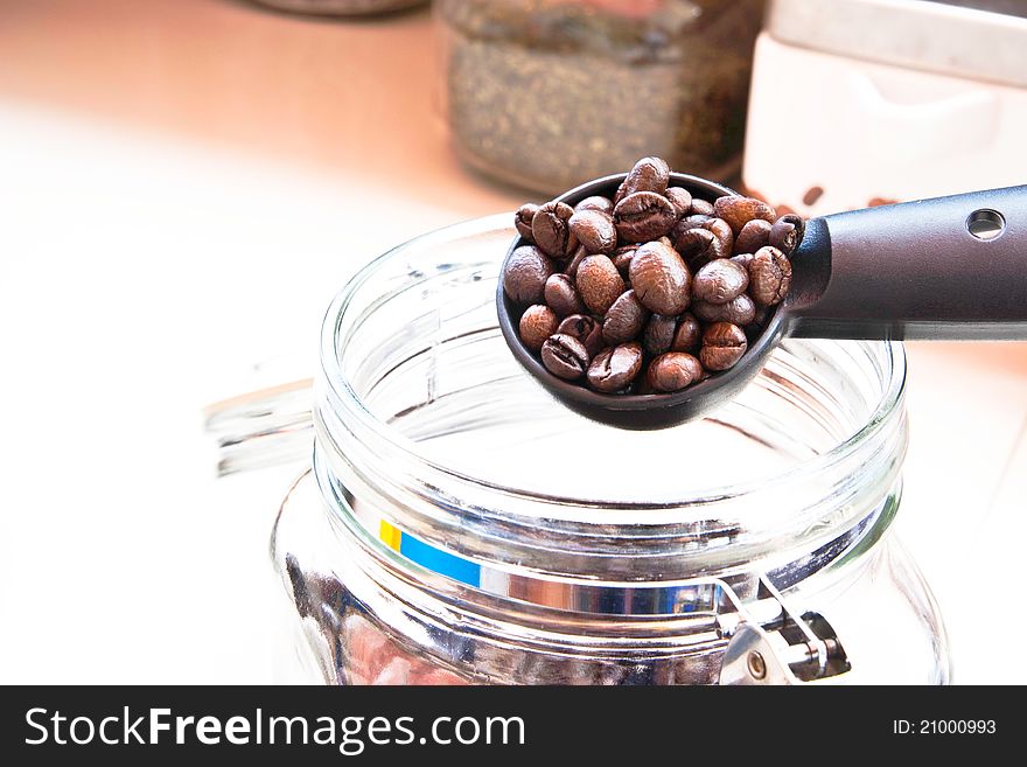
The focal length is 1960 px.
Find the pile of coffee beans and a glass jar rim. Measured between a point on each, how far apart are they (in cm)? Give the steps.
Pile of coffee beans: at (647, 281), depth ≈ 30.3 cm
Glass jar rim: at (418, 457), depth ≈ 30.1 cm
Gap in the image plane ≈ 4.4 cm
Depth gap = 30.3 − 30.1 = 0.2 cm
Straight-line distance = √(gap in the image plane² + depth gap²) = √(4.4² + 0.2²) = 4.4 cm
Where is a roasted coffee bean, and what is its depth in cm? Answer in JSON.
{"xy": [661, 279], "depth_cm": 30.2}
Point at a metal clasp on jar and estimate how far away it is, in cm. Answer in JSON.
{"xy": [777, 642], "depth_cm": 29.3}
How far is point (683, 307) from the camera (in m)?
0.308
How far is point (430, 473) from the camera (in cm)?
30.1
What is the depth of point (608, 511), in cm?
29.3
